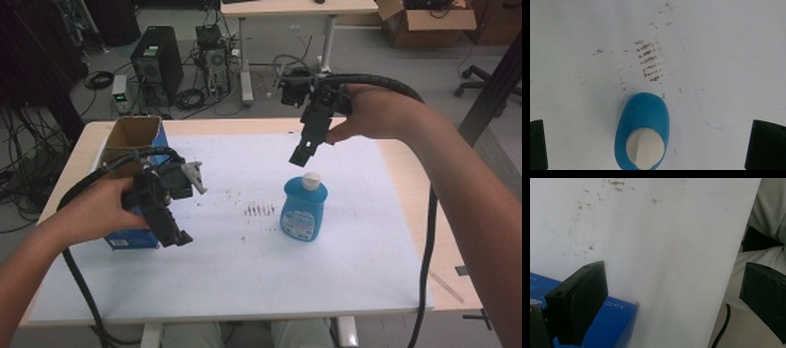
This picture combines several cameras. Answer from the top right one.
I'm about to grab the white cap seen at (644,149). How wide is it? I need it in cm.
Answer: 3.2 centimeters
Tell me the distance from the viewpoint to the white cap seen at (644,149). I need it in cm.
Answer: 18.3 centimeters
Compare the depth of the blue bottle seen at (641,127) and the white sheet seen at (579,66). Which is farther?
Answer: the white sheet
